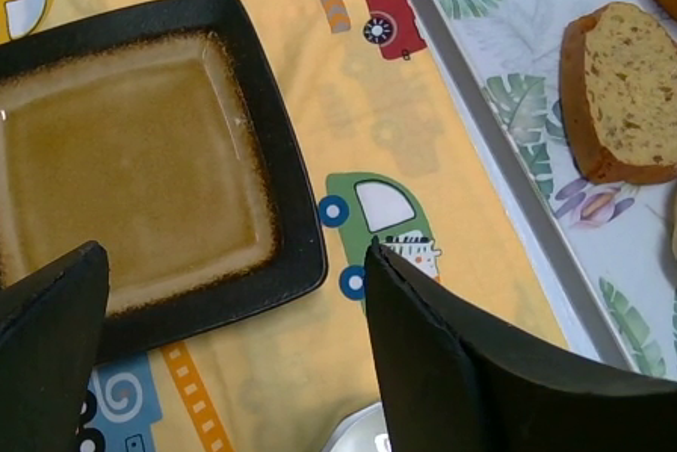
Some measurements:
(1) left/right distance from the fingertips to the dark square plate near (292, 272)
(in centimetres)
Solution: right by 2.2 centimetres
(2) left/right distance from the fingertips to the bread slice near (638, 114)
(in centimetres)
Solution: right by 21.3 centimetres
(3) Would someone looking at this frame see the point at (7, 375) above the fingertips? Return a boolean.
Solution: false
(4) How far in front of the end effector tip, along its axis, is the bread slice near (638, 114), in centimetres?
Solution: approximately 15.7 centimetres
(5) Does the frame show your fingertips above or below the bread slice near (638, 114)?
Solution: below
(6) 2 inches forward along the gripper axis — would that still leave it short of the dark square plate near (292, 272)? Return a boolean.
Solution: true
